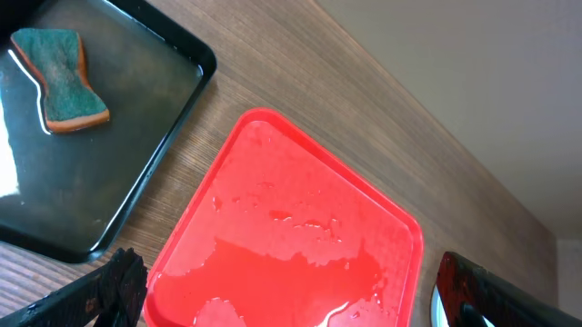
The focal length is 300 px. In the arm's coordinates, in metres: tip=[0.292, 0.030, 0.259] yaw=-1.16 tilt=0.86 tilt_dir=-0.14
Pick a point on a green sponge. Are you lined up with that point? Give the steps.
Green sponge: pixel (62, 81)
Going straight down, the gripper lands at: (160, 245)
Offset right in the image ≈ -0.107 m
Offset up in the image ≈ 0.150 m
Image right, in the arm's axes = (cos(yaw), sin(yaw)) = (cos(-1.16), sin(-1.16)) = (0.399, -0.917)
Image up, in the arm's axes = (-sin(yaw), cos(yaw)) = (0.917, 0.399)
Move = offset right × image right + offset up × image up = -0.107 × (0.399, -0.917) + 0.150 × (0.917, 0.399) = (0.095, 0.158) m
New position = tip + move = (0.292, 0.030) + (0.095, 0.158) = (0.387, 0.188) m
Length of the move = √(0.095² + 0.158²) = 0.184 m
Lined up (within 0.02 m)? 0.184 ≥ 0.02, so no
